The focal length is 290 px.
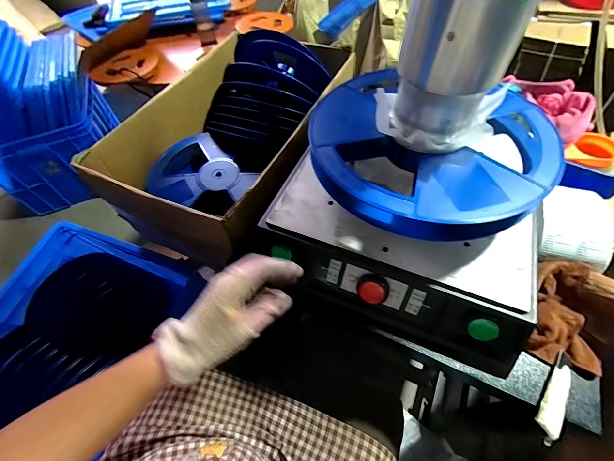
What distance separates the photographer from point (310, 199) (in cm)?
46.0

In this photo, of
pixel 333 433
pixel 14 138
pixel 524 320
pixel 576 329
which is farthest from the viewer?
pixel 14 138

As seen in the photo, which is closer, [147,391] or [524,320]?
[147,391]

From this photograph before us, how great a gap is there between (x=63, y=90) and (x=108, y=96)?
0.175m

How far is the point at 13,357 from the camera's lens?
755 mm

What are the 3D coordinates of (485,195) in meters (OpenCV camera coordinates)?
(0.207, -0.041, 0.335)

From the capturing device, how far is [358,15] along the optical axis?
1465 mm

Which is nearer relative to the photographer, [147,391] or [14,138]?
[147,391]

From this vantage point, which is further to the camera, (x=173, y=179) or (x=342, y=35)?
(x=342, y=35)

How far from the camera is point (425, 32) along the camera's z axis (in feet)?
0.959

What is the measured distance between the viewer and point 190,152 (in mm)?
768

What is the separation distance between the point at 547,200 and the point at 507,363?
10.38 inches

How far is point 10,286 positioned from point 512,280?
112.3 cm

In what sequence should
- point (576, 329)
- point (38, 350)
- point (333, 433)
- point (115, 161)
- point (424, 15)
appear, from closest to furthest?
point (424, 15) → point (576, 329) → point (333, 433) → point (115, 161) → point (38, 350)

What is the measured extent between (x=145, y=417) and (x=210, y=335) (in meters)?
0.358

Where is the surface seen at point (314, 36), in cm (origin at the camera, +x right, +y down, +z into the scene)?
(4.0, -103.4, 153.8)

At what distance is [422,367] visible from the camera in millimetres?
1002

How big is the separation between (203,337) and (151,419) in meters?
0.342

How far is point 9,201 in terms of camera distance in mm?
1566

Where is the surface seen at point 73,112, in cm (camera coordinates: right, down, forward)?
(-102.0, -51.5, 125.9)

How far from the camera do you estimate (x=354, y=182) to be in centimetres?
35.0

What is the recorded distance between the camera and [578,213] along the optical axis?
1.437ft

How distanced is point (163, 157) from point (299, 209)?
46.7cm
